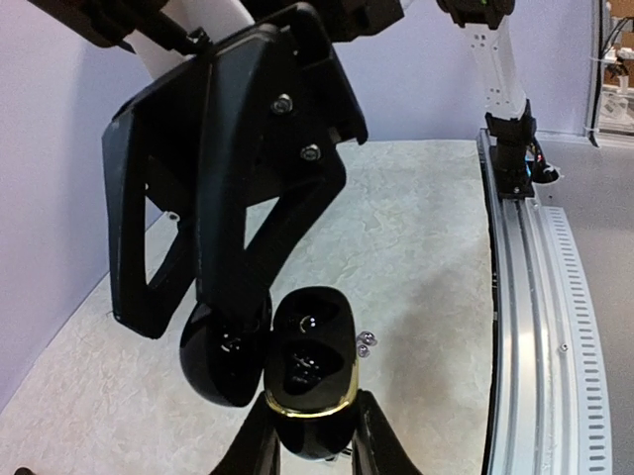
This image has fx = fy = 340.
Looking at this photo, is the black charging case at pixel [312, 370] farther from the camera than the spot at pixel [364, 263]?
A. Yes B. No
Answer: B
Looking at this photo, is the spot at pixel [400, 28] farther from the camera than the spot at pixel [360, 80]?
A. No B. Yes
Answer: A
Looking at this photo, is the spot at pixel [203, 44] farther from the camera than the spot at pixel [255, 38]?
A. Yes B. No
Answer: A
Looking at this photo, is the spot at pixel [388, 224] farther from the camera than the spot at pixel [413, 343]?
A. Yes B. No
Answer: A
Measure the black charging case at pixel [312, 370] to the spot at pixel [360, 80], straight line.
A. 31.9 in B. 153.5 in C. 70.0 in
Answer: A
